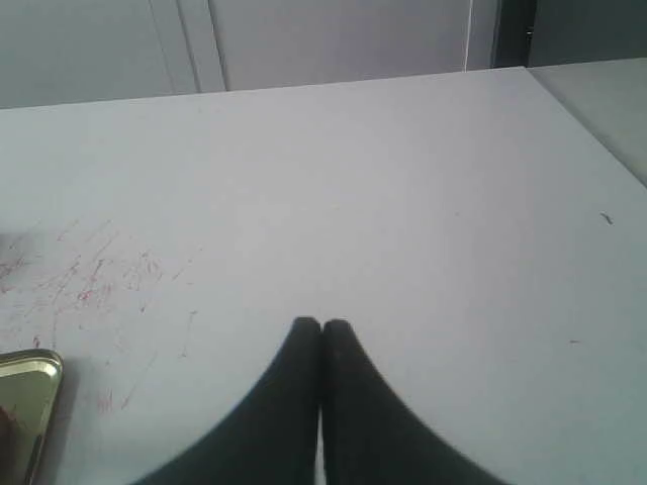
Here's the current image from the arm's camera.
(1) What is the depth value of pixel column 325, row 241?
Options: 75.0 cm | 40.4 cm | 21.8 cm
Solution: 40.4 cm
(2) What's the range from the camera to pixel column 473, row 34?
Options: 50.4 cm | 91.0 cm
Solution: 91.0 cm
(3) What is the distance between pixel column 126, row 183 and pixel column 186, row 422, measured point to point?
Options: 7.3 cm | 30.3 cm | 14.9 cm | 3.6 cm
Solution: 30.3 cm
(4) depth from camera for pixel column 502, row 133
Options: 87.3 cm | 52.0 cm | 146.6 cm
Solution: 52.0 cm
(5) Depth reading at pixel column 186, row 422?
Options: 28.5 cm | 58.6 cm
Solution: 28.5 cm
